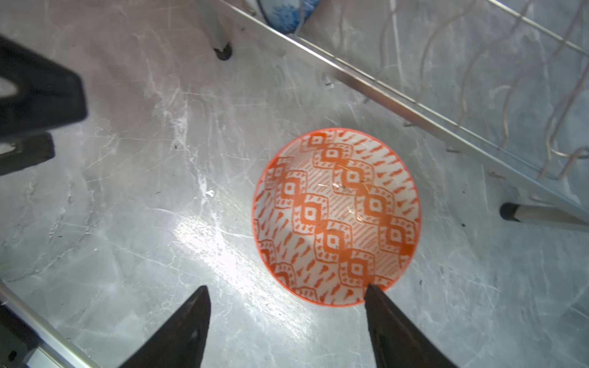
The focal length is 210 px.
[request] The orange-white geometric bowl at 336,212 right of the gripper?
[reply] yes
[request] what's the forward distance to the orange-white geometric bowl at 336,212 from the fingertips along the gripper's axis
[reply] 4.0 in
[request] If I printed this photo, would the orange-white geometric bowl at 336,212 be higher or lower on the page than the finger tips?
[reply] higher
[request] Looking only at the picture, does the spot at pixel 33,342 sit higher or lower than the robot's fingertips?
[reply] lower
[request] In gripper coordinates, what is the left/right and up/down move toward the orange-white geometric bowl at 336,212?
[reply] right: 1.9 in, then down: 1.1 in
